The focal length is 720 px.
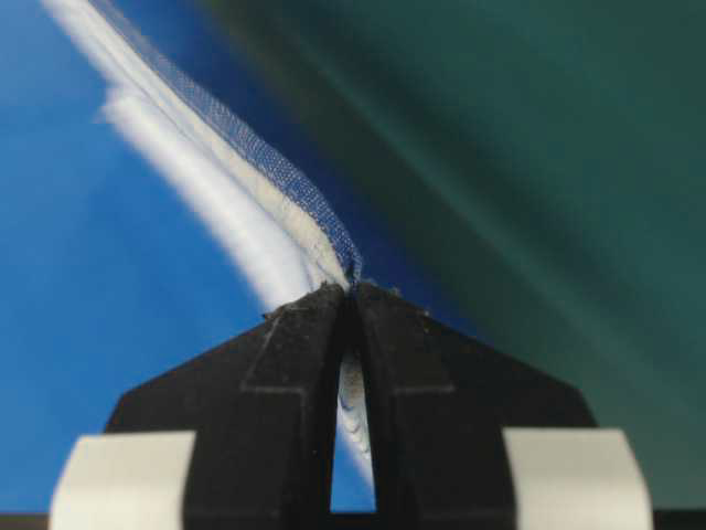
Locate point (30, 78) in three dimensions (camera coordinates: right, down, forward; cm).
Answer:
(-24.2, -14.9, 54.5)

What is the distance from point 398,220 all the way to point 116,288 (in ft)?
0.645

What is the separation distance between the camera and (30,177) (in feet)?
1.619

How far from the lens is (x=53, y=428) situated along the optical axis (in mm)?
401

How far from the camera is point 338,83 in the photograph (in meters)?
0.538

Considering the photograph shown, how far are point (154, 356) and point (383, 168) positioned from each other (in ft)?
0.683

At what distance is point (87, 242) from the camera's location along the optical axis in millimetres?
470

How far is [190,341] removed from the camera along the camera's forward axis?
1.444 ft

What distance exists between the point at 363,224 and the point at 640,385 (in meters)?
0.209

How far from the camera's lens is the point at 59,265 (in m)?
0.458

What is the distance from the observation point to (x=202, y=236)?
48.3cm

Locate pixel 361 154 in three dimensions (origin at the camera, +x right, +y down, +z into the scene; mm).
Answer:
(9, -90, 530)

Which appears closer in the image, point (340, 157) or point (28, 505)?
point (28, 505)

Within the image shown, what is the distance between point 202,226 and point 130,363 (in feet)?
0.357

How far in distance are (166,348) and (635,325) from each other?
275 millimetres

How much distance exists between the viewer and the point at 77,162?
1.660 ft

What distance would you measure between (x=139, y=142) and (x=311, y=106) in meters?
0.132

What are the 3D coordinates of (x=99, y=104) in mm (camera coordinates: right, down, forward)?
(-187, -128, 538)

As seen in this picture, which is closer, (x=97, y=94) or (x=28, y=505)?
(x=28, y=505)

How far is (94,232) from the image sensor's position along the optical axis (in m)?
0.475
